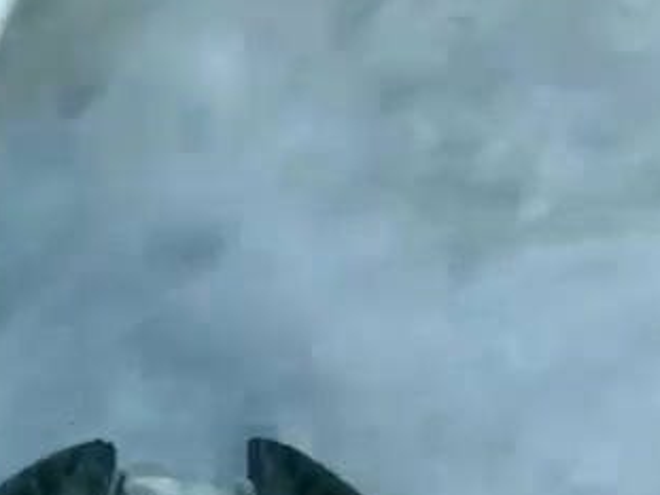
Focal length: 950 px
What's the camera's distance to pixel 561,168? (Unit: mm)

It's about 107mm away.

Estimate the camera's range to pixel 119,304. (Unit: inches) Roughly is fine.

Roughly 4in from the viewpoint.

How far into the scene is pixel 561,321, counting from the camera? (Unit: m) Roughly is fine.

0.11m or so.

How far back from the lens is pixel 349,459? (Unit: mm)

Maybe 118mm.

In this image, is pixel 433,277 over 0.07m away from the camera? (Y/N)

Y

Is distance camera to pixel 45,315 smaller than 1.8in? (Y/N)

N

